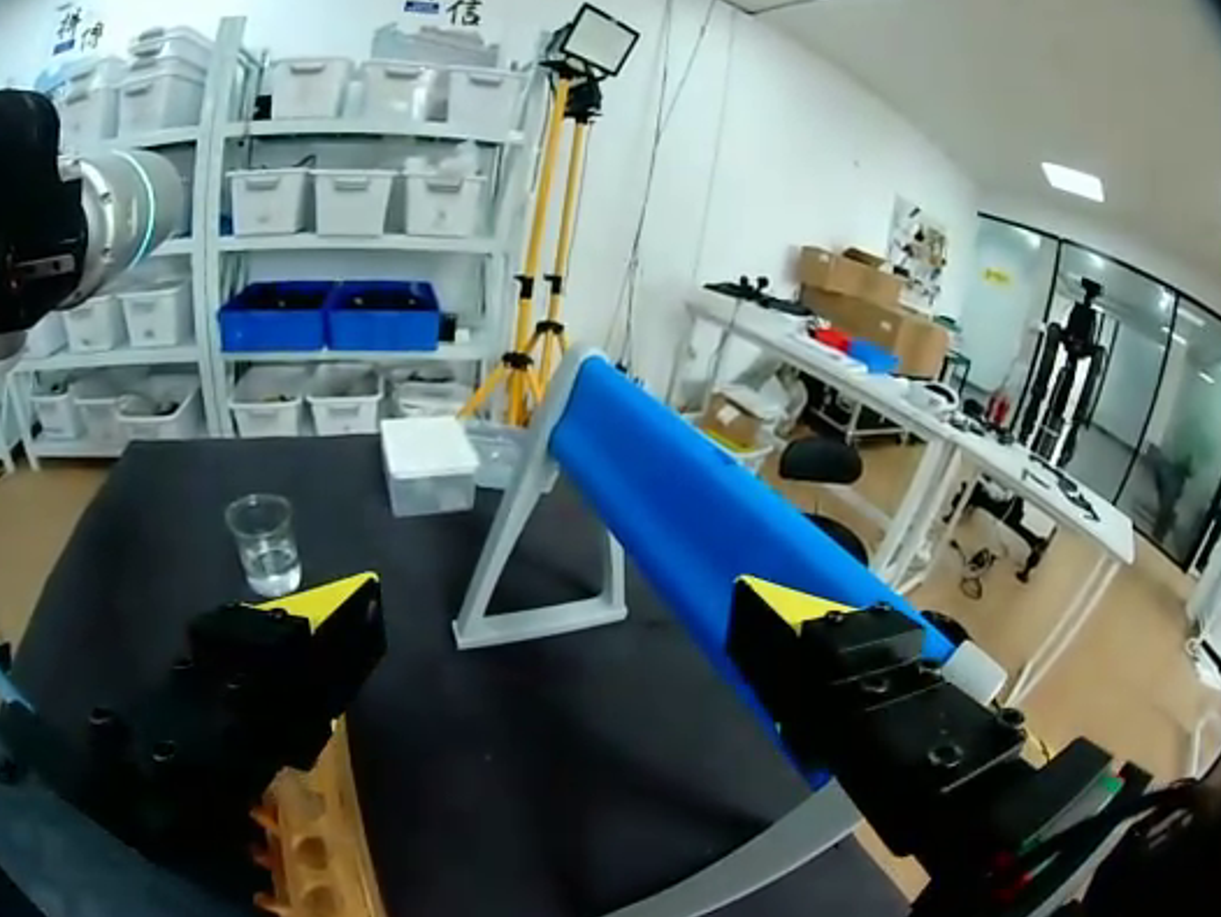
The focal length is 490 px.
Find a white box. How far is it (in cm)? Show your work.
Pixel: (428, 453)
Endpoints: (387, 470), (477, 460)
Apparent span = sqrt((477 - 387)^2 + (470 - 460)^2) = 91 px
True span ≈ 10.6 cm
Distance = focal length * true span / apparent span = 490 * 10.6 / 91 = 57.1 cm
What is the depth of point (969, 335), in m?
4.011
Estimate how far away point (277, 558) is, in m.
0.381
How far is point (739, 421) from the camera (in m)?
2.094
